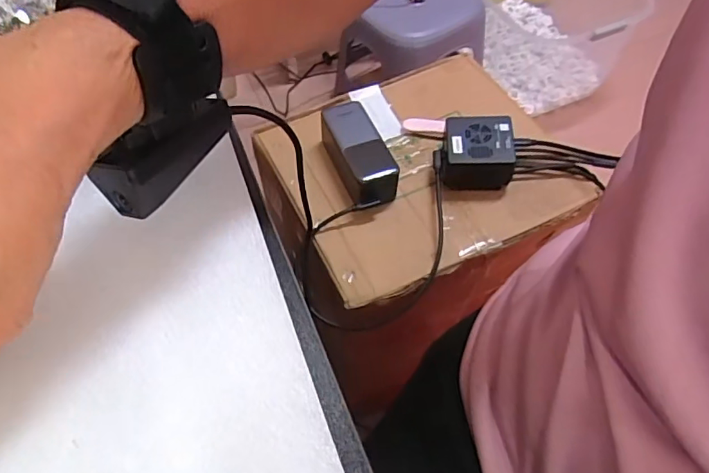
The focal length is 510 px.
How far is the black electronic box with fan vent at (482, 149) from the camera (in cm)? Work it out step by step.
Opposite edges: (440, 153), (515, 153)
Physical size ≈ 9.0 cm
Size in the image = 515 − 440 = 75 px
Distance from the camera = focal length × physical size ÷ size in the image = 510 × 9.0 ÷ 75 = 61.2 cm
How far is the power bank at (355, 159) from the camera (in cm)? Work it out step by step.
Opposite edges: (333, 104), (385, 203)
Physical size ≈ 13.5 cm
Size in the image = √((385 − 333)² + (203 − 104)²) = 112 px
Distance from the camera = focal length × physical size ÷ size in the image = 510 × 13.5 ÷ 112 = 61.5 cm
